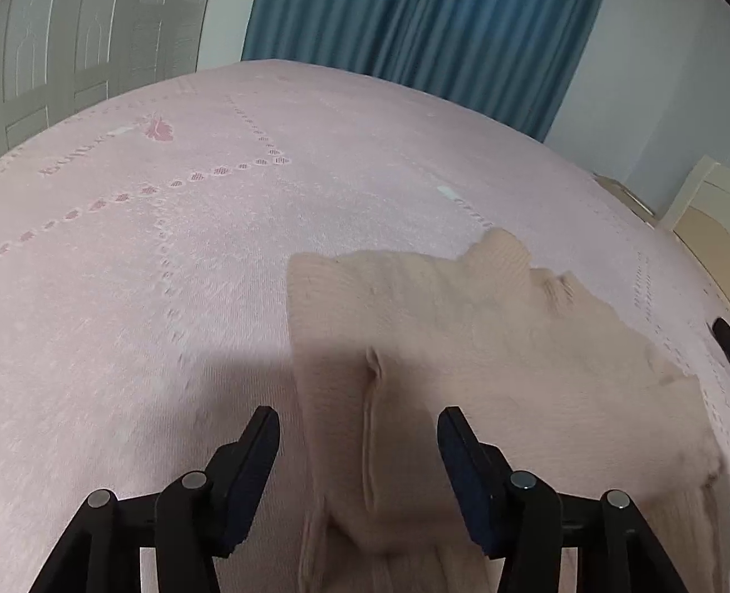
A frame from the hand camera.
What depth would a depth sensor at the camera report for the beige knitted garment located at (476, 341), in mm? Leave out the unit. 196
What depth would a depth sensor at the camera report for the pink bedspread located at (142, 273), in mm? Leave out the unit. 184
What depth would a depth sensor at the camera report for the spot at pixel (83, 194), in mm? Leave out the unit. 230
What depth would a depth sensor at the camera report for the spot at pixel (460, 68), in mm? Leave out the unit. 1615
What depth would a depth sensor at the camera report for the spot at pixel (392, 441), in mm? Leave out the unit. 125
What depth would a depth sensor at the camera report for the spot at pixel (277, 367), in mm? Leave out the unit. 165
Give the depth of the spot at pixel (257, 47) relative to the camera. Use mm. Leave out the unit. 1610
